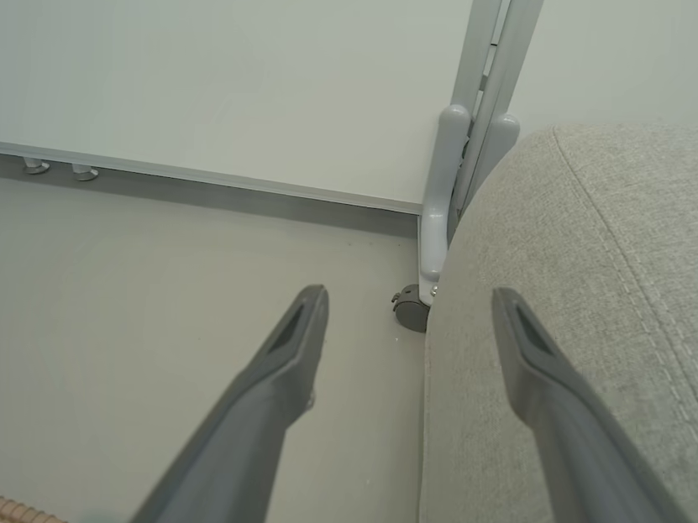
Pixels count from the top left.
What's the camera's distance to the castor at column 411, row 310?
20.6 inches.
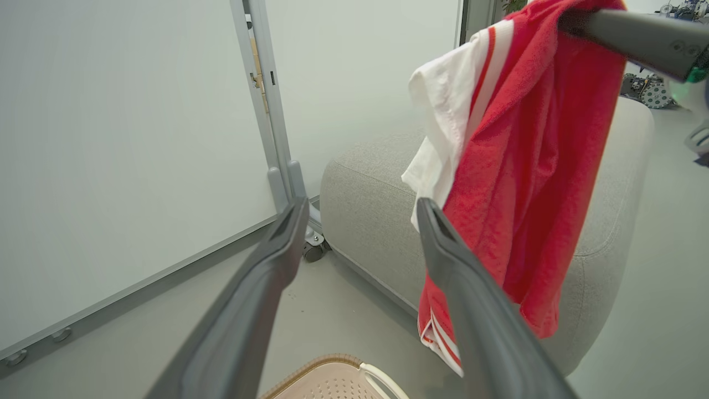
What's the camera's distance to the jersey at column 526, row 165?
6.3 inches.
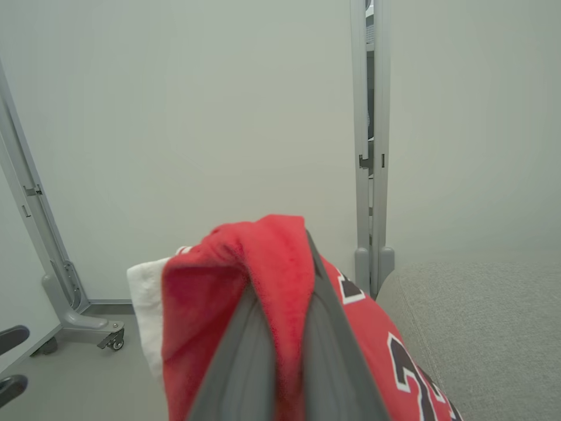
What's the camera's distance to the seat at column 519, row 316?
13.6 inches.
